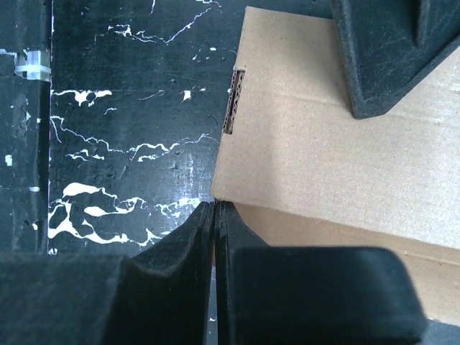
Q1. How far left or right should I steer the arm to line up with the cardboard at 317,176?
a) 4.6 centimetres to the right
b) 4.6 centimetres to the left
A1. a)

